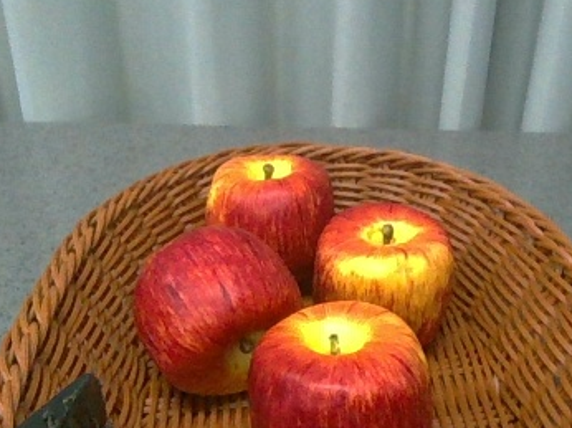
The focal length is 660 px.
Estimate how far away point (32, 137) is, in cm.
60.6
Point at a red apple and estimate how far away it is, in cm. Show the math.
Position in the image: (386, 256)
Edge pixels: (320, 236), (449, 288)
Size in the image = sqrt((449 - 320)^2 + (288 - 236)^2) = 139 px
Physical size: about 6.2 cm
Distance from the camera = focal length * physical size / size in the image = 660 * 6.2 / 139 = 29.4 cm
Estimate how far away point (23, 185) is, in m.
0.513
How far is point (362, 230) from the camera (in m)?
0.304
